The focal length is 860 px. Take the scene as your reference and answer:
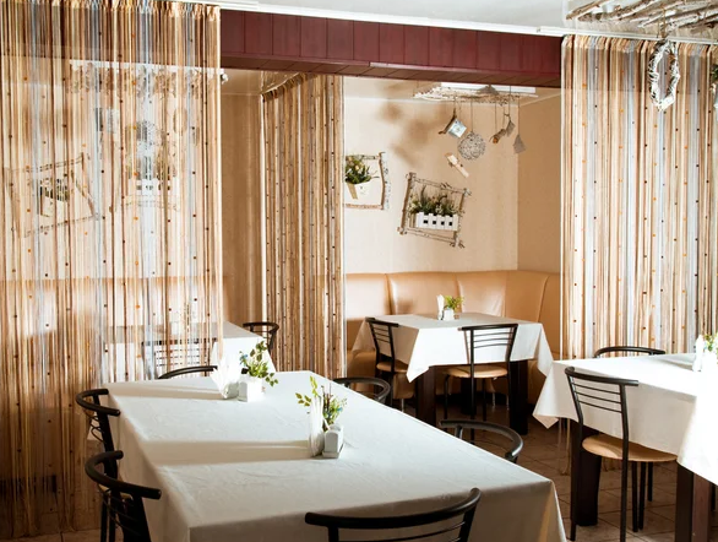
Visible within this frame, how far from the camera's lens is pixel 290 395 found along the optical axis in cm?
394

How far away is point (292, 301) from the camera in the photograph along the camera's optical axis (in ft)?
22.8

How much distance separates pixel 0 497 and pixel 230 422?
2063 millimetres

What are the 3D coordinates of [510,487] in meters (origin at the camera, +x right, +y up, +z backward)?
(0.45, -0.64, -2.55)

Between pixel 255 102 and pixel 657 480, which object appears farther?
pixel 255 102

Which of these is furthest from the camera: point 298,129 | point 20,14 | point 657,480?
point 298,129

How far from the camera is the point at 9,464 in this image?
470cm

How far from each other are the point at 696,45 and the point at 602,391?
287 cm

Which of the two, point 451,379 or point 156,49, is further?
point 451,379

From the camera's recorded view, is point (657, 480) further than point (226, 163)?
No

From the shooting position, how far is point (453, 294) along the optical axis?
27.9 ft

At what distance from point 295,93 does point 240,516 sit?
16.5 feet

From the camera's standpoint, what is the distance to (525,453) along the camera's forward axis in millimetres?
6233

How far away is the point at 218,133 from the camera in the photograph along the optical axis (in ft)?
16.4

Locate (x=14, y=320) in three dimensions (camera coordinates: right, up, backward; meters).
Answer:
(-1.87, -0.27, -4.64)

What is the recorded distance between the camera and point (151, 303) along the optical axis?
488 cm

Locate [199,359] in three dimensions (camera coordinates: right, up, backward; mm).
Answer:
(-941, -523, -5040)

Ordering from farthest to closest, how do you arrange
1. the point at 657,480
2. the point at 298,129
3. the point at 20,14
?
the point at 298,129, the point at 657,480, the point at 20,14

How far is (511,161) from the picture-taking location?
8888 mm

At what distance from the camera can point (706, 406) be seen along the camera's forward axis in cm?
388

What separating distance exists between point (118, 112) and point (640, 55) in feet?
11.4

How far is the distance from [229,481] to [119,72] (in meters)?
2.92

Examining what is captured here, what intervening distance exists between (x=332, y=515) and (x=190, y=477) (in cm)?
60
